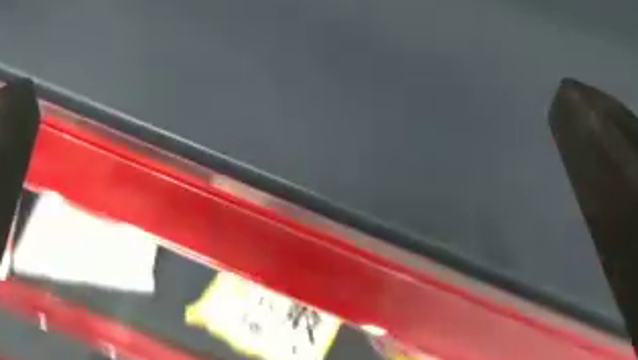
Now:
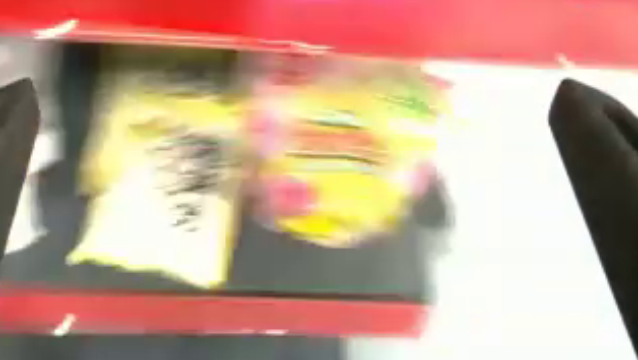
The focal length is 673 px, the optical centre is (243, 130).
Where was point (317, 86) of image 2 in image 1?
hidden
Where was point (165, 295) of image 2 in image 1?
out of view
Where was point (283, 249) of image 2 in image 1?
out of view
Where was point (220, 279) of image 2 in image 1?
out of view
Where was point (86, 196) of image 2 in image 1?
hidden
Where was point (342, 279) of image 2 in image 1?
out of view
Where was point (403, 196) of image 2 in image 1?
out of view
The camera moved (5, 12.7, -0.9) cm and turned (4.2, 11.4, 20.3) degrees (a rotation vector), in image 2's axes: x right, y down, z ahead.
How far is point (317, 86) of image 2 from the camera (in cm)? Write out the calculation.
Same point in image 1: hidden, so can't triangulate
Depth by eye: about 54.7 cm
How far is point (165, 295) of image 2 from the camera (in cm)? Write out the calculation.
Same point in image 1: out of view, so can't triangulate
Depth by eye: about 61.9 cm
